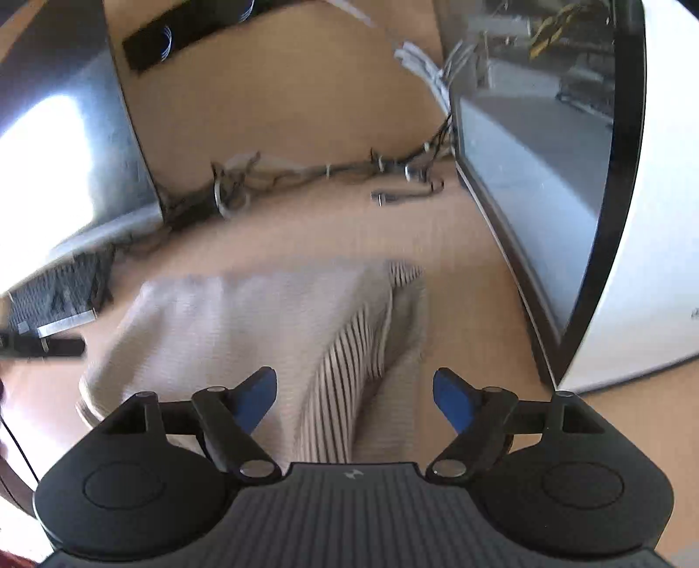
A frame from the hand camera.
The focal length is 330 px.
Comparing the point at (466, 157) and the point at (250, 521), the smaller distance from the camera belongs to the point at (250, 521).
Relative to the camera, the point at (387, 142) sits at a depth of 44.7 cm.
Looking at the point at (150, 197) and the point at (580, 178), the one further back is the point at (150, 197).
The distance from the camera to the point at (180, 211) is 47.1 cm.
From the viewpoint of this photo, the point at (150, 516) is 3.9 cm away.
The distance of the point at (580, 178) from the point at (150, 516) is about 20.5 cm.
The point at (250, 521) and the point at (180, 211) are 54.4 cm apart.
Measured in 3D, the distance from the point at (150, 197) to the point at (387, 142) is 33.7 cm.
